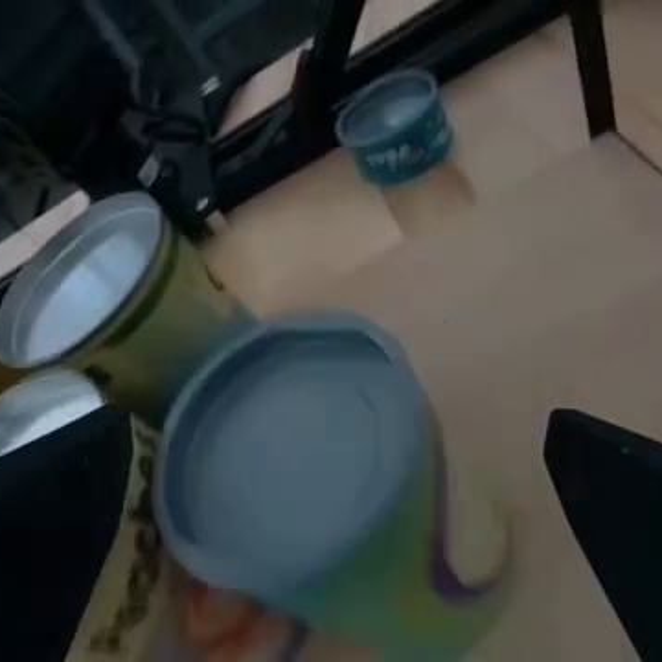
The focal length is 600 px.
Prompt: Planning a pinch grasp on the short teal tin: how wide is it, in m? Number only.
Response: 0.063

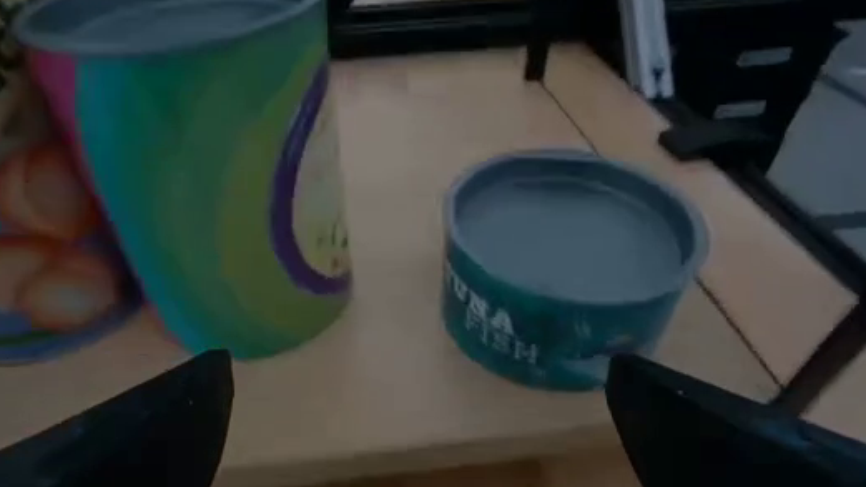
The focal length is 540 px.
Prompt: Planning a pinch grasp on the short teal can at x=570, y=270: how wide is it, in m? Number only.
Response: 0.063

